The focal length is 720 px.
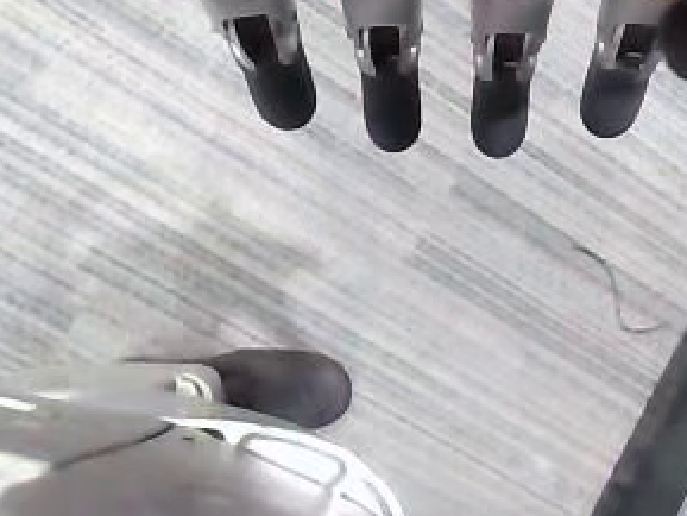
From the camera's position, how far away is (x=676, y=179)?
0.610 m

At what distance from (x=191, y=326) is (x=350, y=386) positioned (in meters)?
0.129

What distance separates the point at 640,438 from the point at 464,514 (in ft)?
0.549

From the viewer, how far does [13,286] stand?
573mm

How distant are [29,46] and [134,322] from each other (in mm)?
214

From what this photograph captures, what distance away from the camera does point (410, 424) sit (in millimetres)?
575

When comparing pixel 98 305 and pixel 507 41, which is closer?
pixel 507 41

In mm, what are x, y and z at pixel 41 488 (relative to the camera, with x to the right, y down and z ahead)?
(-53, 42, 139)

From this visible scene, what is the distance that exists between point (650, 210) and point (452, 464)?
28.1cm

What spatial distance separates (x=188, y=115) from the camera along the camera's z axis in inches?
23.31

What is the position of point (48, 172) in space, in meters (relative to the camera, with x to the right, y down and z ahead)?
(-0.210, -0.060, 0.582)

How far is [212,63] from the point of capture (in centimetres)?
59.6

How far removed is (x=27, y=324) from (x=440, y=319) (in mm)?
305

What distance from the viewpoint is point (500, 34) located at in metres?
0.154

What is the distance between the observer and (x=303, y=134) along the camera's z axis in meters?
0.596

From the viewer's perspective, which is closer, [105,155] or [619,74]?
[619,74]

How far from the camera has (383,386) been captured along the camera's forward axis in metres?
0.578

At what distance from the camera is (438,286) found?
58.9 cm

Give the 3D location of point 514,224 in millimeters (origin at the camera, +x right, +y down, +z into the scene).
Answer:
(145, -29, 598)

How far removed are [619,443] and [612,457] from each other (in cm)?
1.4
